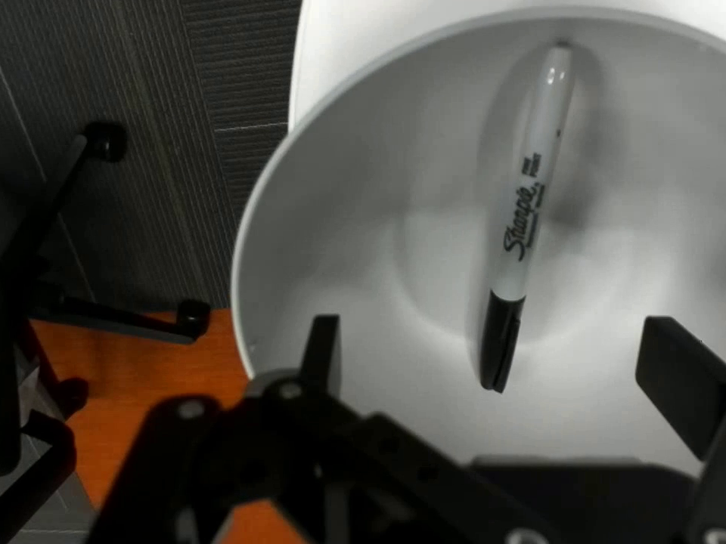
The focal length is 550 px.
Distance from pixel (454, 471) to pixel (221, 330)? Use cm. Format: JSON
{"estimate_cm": 105.9}

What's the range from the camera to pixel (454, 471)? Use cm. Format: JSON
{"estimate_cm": 8.4}

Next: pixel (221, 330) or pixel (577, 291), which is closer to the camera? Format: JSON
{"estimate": "pixel (577, 291)"}

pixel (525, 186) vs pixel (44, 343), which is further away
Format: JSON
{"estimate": "pixel (44, 343)"}

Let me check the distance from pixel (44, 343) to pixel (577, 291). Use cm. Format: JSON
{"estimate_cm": 122.2}

